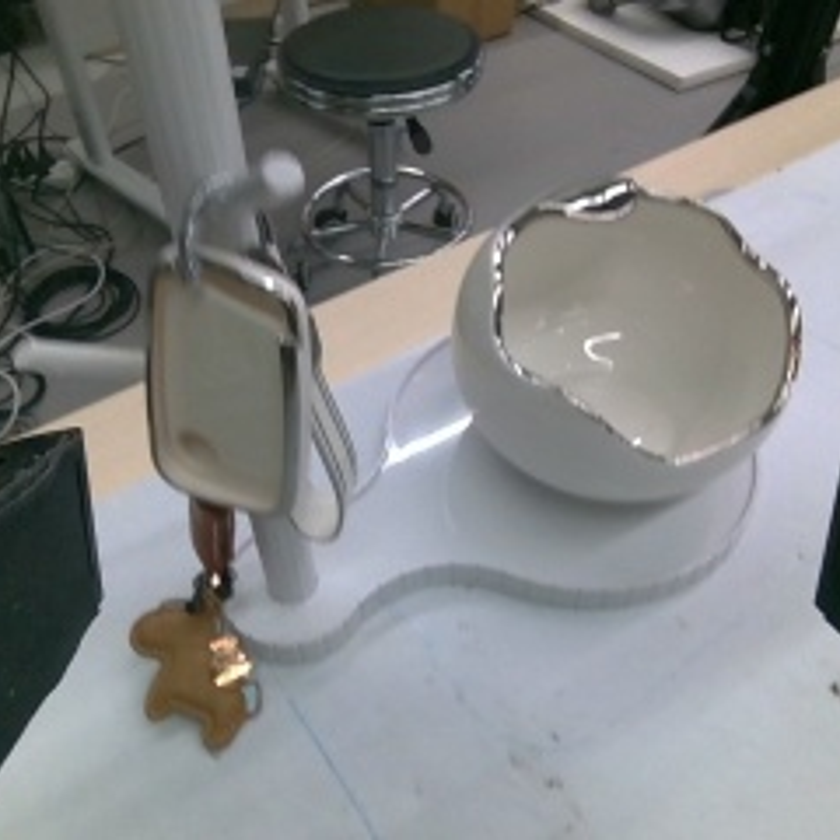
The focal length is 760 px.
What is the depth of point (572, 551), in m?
0.310
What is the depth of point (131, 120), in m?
1.980
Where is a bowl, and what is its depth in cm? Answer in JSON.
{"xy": [624, 316], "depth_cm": 34.9}
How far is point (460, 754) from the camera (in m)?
0.271
